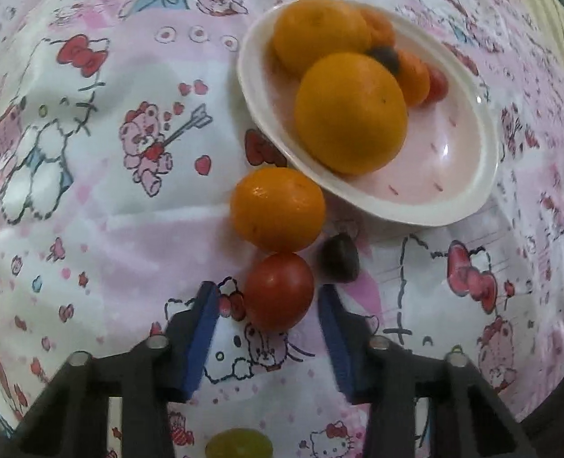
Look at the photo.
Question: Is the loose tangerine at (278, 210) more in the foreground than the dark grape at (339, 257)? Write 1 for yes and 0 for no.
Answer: 1

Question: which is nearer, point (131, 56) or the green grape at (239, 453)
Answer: It looks like the green grape at (239, 453) is nearer.

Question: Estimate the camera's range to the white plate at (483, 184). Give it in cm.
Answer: It's about 14.7 centimeters away.

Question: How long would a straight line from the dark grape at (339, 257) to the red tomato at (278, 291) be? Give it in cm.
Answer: Somewhere around 3.7 centimeters.

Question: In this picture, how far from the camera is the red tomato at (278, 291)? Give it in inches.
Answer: The red tomato at (278, 291) sits about 4.5 inches away.

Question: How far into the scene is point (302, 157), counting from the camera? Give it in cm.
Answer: It's about 12.9 centimeters away.

